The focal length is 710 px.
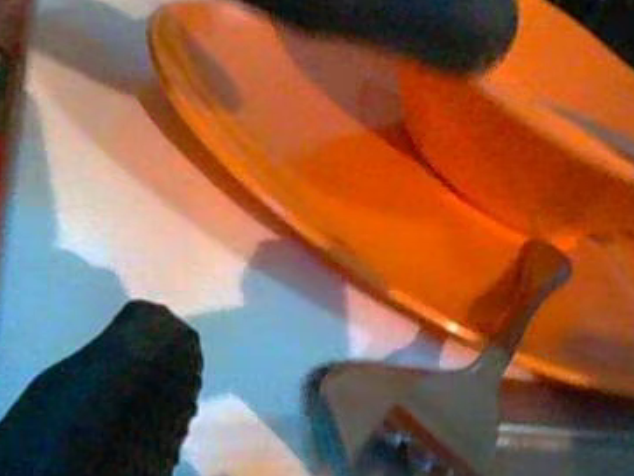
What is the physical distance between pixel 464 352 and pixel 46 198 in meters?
0.125

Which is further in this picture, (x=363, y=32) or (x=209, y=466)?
(x=209, y=466)

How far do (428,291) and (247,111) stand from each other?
93mm

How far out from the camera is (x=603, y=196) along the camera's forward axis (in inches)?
8.99

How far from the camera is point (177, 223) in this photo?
0.663 feet

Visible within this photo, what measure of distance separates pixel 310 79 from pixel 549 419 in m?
0.171

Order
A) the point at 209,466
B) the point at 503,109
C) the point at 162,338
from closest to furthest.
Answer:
the point at 162,338
the point at 209,466
the point at 503,109

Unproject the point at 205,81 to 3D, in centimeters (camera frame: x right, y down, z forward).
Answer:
(-3.7, -5.3, 24.8)

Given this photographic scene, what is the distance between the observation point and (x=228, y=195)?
0.221m

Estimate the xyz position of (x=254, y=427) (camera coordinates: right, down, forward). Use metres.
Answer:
(-0.014, 0.043, 0.158)

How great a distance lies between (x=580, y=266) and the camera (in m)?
0.281

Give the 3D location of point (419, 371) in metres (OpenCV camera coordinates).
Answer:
(0.029, 0.037, 0.192)

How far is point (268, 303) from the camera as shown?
7.58 inches

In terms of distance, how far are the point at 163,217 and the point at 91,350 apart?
0.119m

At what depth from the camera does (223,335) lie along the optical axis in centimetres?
17.7

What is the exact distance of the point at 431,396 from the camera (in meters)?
0.187

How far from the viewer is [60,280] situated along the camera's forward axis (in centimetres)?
16.9

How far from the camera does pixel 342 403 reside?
0.171 m

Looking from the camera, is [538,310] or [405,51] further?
[538,310]

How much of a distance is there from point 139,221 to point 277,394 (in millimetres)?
63

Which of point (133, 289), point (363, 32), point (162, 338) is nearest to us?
point (162, 338)

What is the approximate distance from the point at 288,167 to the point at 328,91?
0.239 feet

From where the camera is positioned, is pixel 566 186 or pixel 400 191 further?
pixel 400 191
